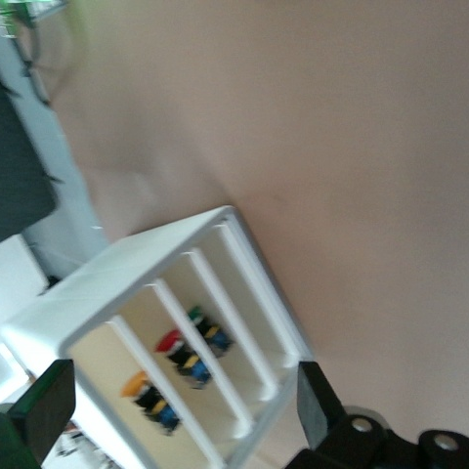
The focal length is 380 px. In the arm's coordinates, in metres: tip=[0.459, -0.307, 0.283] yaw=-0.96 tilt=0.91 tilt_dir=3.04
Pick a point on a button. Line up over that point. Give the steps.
Button: at (137, 388)
Spot straight below the gripper: (409, 138)
Gap right in the picture ≈ -0.148 m
Gap up in the picture ≈ -0.275 m
Picture right, in the arm's axes = (cos(yaw), sin(yaw)) = (cos(-0.96), sin(-0.96)) = (0.574, -0.819)
Picture up, in the arm's axes = (-sin(yaw), cos(yaw)) = (0.819, 0.574)
Move = gap right × picture right + gap up × picture up = -0.148 × (0.574, -0.819) + (-0.275) × (0.819, 0.574) = (-0.310, -0.037) m
Target = tip + move = (0.459, -0.307) + (-0.310, -0.037) = (0.149, -0.344) m
Length of the move = √((-0.310)² + (-0.037)²) = 0.312 m
Already lined up (within 0.02 m)? 0.312 ≥ 0.02, so no
